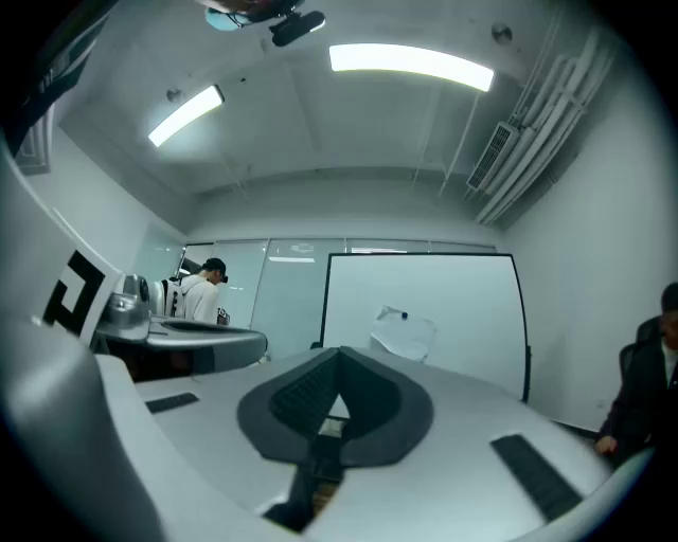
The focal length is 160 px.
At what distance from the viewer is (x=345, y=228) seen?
207.9 cm

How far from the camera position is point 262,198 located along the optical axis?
8.293 ft

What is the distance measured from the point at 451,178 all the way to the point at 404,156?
0.859 meters

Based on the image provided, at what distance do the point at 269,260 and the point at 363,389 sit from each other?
2261 millimetres

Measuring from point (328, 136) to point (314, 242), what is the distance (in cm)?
138.5

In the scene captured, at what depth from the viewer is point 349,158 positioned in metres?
1.931

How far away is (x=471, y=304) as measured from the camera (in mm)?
682

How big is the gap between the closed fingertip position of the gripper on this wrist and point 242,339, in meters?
0.075

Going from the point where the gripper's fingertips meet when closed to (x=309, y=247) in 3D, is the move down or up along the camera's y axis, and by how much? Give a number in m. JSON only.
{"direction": "up", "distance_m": 0.340}

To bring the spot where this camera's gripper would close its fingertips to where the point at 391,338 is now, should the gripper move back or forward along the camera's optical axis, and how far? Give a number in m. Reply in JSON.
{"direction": "forward", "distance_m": 0.609}

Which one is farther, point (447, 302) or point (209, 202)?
point (209, 202)

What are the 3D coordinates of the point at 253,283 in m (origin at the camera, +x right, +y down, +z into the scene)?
(-1.149, 0.196, 2.015)

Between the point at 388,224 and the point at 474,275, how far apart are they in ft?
4.649

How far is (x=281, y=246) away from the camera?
2165 mm

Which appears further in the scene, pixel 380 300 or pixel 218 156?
pixel 218 156

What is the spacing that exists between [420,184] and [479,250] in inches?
50.89

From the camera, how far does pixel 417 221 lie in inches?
77.14

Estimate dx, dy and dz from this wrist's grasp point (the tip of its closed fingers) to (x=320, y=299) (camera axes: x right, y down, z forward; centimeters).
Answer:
(-20.4, 30.0, 172.6)

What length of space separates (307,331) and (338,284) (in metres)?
1.096

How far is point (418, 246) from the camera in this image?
73.86 inches

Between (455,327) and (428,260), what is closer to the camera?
(455,327)

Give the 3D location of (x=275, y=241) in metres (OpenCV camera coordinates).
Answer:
(-0.905, -0.389, 2.208)

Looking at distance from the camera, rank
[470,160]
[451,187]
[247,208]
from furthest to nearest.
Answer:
[247,208] → [451,187] → [470,160]

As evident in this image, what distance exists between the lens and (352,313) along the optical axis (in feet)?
2.643

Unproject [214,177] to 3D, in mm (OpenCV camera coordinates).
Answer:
(-2157, -1593, 2146)

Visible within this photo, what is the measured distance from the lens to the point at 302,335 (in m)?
1.707

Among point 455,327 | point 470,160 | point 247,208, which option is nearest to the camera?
point 455,327
